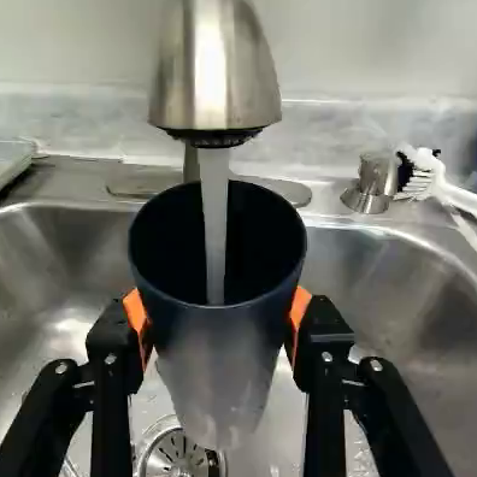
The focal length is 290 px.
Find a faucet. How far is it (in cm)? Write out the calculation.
Position in the image: (371, 192)
Endpoints: (360, 212), (388, 152)
Span in the image = √((388 − 360)² + (212 − 152)²) = 66 px
Actual span ≈ 7.1 cm
Distance from the camera = focal length × actual span / span in the image = 290 × 7.1 / 66 = 31.2 cm
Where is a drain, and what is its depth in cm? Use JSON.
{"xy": [182, 475], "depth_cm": 32.7}
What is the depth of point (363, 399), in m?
0.111
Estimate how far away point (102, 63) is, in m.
0.384
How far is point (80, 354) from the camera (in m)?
0.413
